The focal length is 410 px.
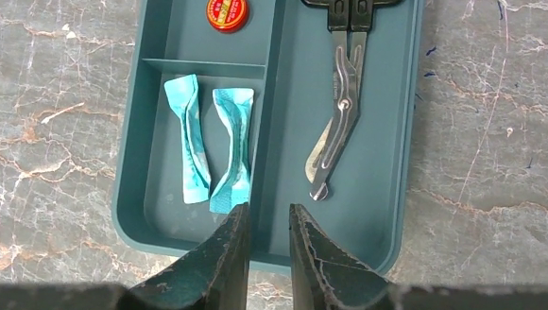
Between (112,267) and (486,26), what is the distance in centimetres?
26.2

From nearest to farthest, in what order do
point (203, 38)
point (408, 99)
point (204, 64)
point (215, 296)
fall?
point (215, 296), point (408, 99), point (204, 64), point (203, 38)

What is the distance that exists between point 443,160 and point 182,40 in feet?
0.57

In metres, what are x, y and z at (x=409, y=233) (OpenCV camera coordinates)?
(0.074, 0.043, 0.222)

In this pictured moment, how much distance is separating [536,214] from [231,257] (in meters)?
0.19

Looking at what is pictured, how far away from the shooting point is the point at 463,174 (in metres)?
0.22

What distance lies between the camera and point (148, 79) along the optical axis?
244 millimetres

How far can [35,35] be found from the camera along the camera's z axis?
284 millimetres

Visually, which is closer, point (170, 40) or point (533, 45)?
point (533, 45)

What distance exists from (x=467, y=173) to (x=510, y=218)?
32 mm

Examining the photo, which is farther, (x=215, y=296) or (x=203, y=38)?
(x=203, y=38)

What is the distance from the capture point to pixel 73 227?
0.859 feet

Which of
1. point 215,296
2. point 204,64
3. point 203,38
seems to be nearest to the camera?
point 215,296

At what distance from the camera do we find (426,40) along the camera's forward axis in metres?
0.23

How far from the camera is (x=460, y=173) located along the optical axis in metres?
0.22

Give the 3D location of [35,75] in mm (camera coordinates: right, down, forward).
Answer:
(-164, -55, 281)

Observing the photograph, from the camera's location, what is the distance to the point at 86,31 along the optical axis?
276mm

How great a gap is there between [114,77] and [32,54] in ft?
0.22

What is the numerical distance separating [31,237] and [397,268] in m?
0.23

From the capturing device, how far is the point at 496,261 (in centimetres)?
21.2

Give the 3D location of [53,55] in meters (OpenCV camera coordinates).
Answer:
(-0.151, -0.068, 0.279)

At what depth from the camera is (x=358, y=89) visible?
0.23 metres

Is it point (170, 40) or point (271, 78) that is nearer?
point (271, 78)
